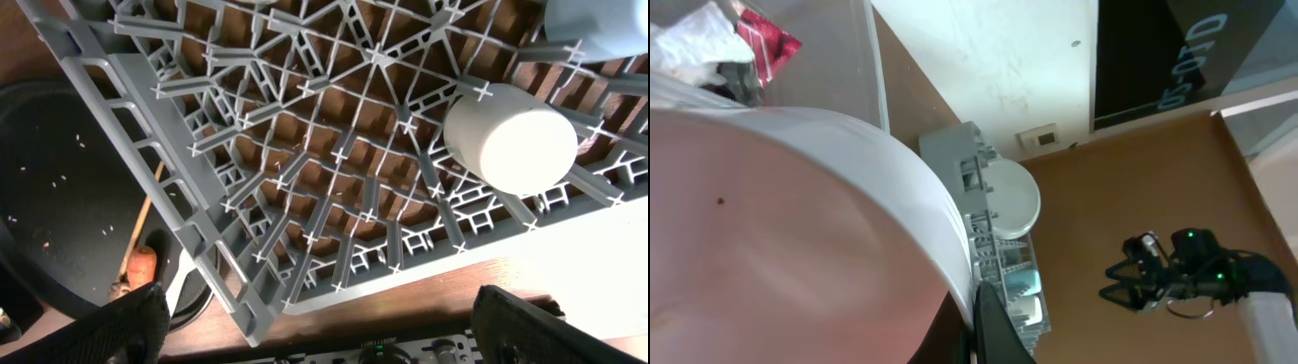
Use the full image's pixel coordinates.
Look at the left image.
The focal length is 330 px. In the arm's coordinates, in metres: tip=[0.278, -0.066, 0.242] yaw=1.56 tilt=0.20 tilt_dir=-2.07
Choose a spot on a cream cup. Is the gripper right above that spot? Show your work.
Cream cup: at (511, 137)
Going straight down, the gripper lands at: (365, 137)
Gap right in the image ≈ 0.095 m
Gap up in the image ≈ 0.024 m
Image right, in the arm's axes = (cos(yaw), sin(yaw)) = (cos(1.56), sin(1.56)) = (0.011, 1.000)
Image up, in the arm's axes = (-sin(yaw), cos(yaw)) = (-1.000, 0.011)
Move = gap right · image right + gap up · image up = 0.095 · (0.011, 1.000) + 0.024 · (-1.000, 0.011) = (-0.023, 0.095) m
Target = tip + move = (0.278, -0.066) + (-0.023, 0.095) = (0.255, 0.029) m
Distance to move = √((-0.023)² + 0.095²) = 0.098 m
Lined up (within 0.02 m)? 0.098 ≥ 0.02, so no
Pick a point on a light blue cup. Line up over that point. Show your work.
Light blue cup: at (602, 25)
Going straight down, the gripper lands at: (365, 137)
Gap right in the image ≈ 0.141 m
Gap up in the image ≈ 0.091 m
Image right, in the arm's axes = (cos(yaw), sin(yaw)) = (cos(1.56), sin(1.56)) = (0.011, 1.000)
Image up, in the arm's axes = (-sin(yaw), cos(yaw)) = (-1.000, 0.011)
Move = gap right · image right + gap up · image up = 0.141 · (0.011, 1.000) + 0.091 · (-1.000, 0.011) = (-0.089, 0.142) m
Target = tip + move = (0.278, -0.066) + (-0.089, 0.142) = (0.189, 0.076) m
Distance to move = √((-0.089)² + 0.142²) = 0.168 m
Lined up to begin with (within 0.02 m)? 0.168 ≥ 0.02, so no
